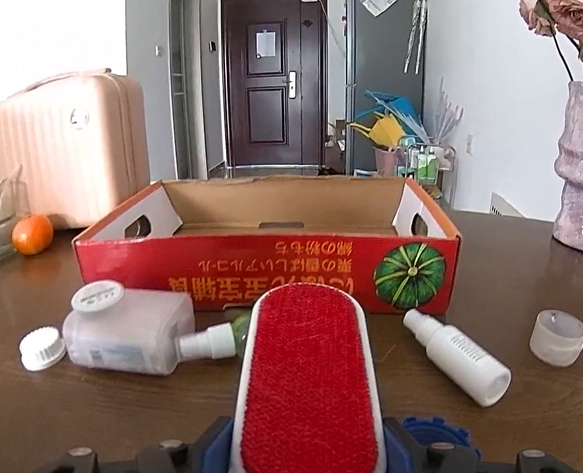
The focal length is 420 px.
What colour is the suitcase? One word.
Pink
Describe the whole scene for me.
A dark brown table holds an open cardboard box, several small bottles and some loose caps, with a red fabric-covered pad with a white rim in the foreground. A pink suitcase and an orange fruit are on the left, and a vase with flowers is on the right. A dark door and a cart of colourful items are in the background.
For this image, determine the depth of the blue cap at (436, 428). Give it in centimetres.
19.3
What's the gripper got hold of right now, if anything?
It appears to be holding a red fabric-faced brush with a white rim.
